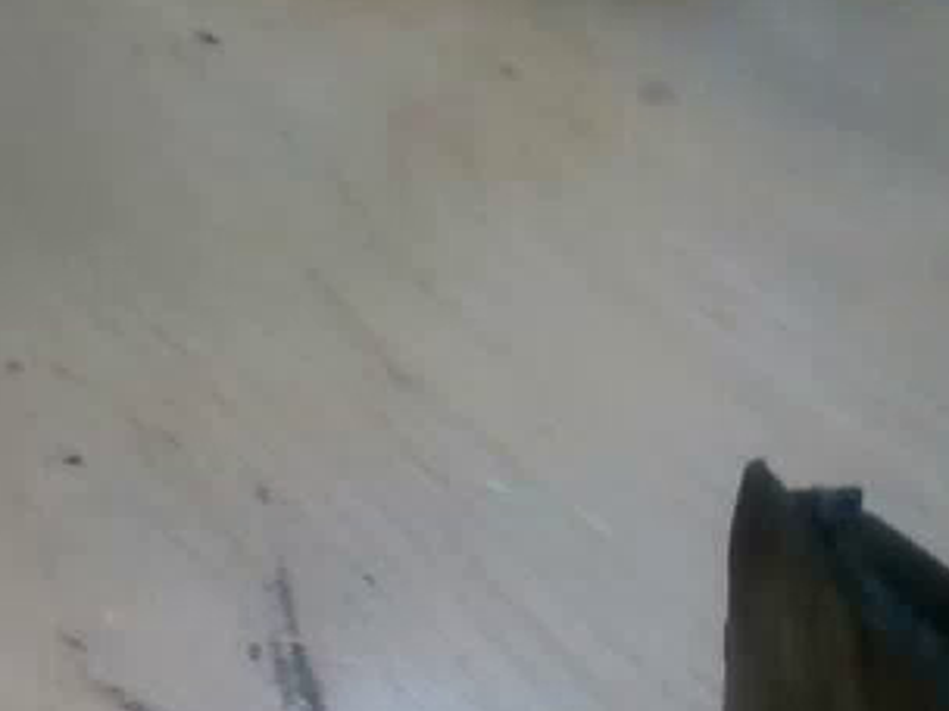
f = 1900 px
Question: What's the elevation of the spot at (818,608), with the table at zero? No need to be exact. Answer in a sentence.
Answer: Its height is 20 cm.

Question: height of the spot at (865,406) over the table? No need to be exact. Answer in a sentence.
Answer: Its height is 0 cm.

